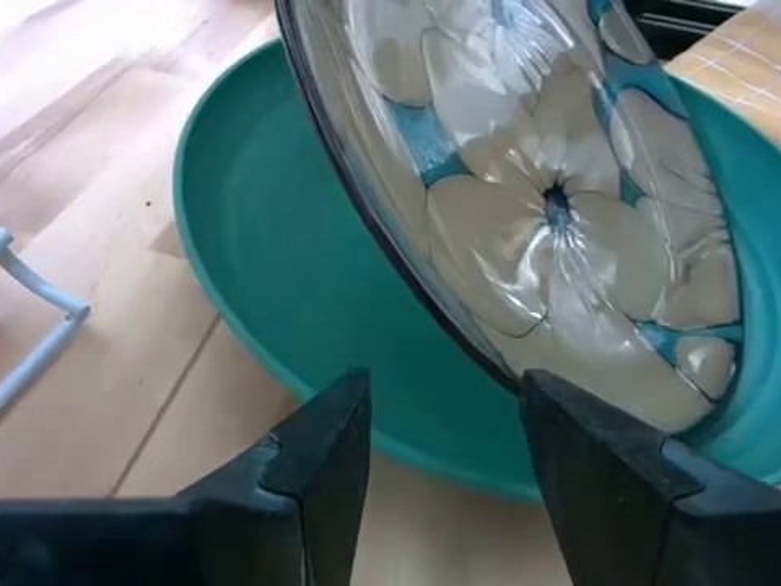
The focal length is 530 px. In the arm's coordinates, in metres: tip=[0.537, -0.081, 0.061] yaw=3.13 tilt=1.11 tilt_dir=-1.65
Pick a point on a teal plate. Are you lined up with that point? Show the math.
Teal plate: pixel (319, 306)
Where the gripper would land if it went straight down: (411, 506)
Gap right in the image: about -0.034 m
Gap up in the image: about 0.064 m
Image right, in the arm's axes = (cos(yaw), sin(yaw)) = (cos(3.13), sin(3.13)) = (-1.000, 0.012)
Image up, in the arm's axes = (-sin(yaw), cos(yaw)) = (-0.012, -1.000)
Move = gap right * image right + gap up * image up = -0.034 * (-1.000, 0.012) + 0.064 * (-0.012, -1.000) = (0.033, -0.064) m
New position = tip + move = (0.537, -0.081) + (0.033, -0.064) = (0.570, -0.145) m
Length of the move = sqrt(0.033^2 + (-0.064)^2) = 0.072 m
Lined up (within 0.02 m)? 0.072 >= 0.02, so no
